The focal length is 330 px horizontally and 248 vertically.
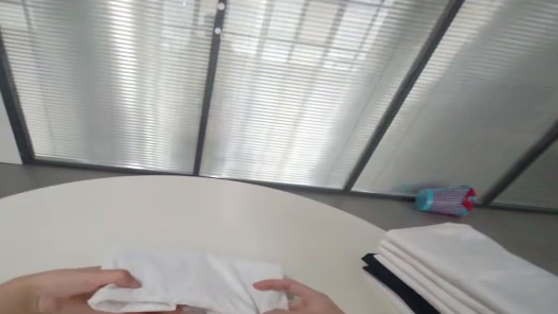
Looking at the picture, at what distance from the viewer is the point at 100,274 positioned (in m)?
0.279

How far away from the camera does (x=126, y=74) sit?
12.999ft

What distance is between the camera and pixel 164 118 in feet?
15.679

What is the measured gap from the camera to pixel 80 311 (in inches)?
11.01

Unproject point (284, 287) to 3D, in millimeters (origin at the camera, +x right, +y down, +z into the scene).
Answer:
(11, 192, 355)

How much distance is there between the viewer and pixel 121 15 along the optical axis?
11.408ft

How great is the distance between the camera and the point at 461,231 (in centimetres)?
47.6

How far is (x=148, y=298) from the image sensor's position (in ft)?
0.918

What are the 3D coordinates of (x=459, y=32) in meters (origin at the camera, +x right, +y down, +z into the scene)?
(1.498, -1.311, 3.803)

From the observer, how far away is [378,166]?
8.754 feet

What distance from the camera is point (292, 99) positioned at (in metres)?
7.363
